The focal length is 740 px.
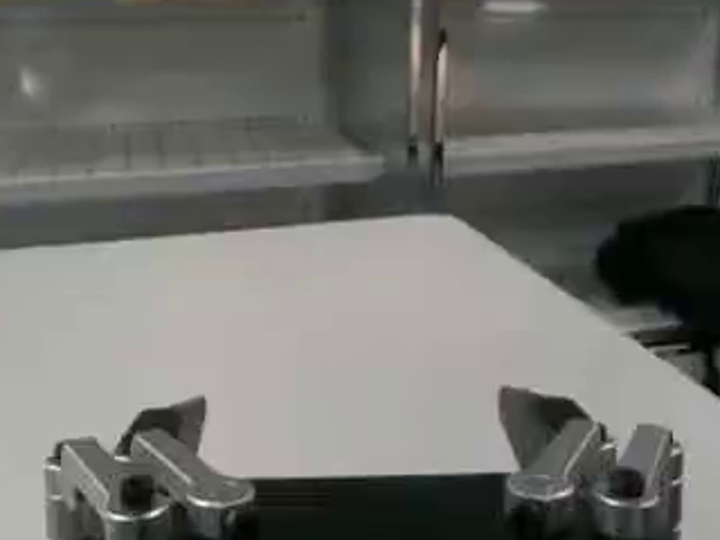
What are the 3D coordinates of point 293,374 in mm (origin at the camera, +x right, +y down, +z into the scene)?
(-38, 60, 422)

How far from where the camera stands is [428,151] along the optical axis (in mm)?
1160

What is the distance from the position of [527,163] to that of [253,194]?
22.55 inches

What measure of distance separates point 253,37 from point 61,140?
1.412 feet

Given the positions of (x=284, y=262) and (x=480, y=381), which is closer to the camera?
(x=480, y=381)

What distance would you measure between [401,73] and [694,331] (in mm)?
745

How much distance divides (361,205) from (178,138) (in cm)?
37.8

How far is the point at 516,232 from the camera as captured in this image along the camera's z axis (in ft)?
5.733

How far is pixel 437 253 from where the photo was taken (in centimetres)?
62.4

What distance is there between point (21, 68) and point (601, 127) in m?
1.176

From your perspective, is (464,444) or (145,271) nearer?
(464,444)

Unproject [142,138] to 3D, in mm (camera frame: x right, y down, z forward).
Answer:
(-402, -243, 1339)

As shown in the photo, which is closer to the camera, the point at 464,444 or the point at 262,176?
the point at 464,444

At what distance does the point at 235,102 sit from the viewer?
150.6cm

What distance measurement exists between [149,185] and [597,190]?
1.110 meters

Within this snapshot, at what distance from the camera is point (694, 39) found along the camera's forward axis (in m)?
1.792

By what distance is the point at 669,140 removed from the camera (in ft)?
4.749

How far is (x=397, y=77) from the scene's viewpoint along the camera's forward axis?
1181 mm

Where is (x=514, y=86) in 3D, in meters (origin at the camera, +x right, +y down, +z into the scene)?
(0.351, -0.419, 1.683)

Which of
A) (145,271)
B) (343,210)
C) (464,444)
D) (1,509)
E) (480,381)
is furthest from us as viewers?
(343,210)

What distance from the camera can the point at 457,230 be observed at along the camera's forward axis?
2.229 feet

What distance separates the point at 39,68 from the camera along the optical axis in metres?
1.380

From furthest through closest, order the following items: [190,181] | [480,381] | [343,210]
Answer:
1. [343,210]
2. [190,181]
3. [480,381]
